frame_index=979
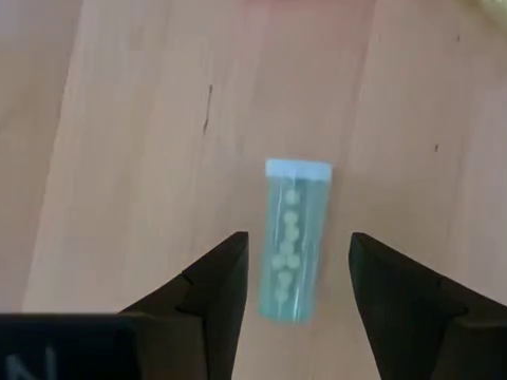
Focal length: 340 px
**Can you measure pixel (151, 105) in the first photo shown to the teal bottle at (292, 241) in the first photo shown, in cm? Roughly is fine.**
9 centimetres

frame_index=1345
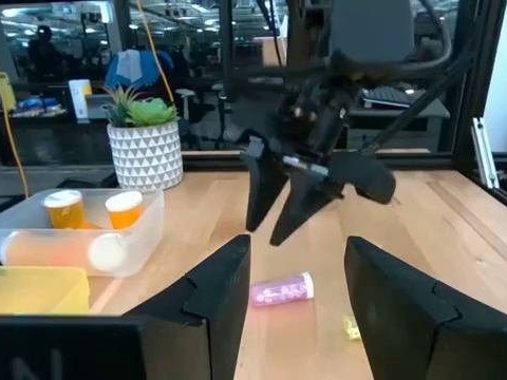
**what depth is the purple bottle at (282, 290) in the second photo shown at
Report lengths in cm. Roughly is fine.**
35 centimetres

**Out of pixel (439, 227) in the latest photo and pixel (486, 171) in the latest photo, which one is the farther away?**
Pixel (486, 171) in the latest photo

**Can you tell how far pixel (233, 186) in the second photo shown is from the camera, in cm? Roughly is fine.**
68 centimetres

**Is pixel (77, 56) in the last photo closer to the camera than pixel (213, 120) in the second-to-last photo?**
No

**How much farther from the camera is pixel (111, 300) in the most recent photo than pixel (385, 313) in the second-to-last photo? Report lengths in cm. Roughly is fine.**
29 centimetres

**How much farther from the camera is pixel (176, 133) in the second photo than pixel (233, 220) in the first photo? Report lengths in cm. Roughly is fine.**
53 centimetres

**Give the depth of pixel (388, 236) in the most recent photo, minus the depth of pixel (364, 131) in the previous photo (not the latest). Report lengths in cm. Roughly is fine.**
33 centimetres

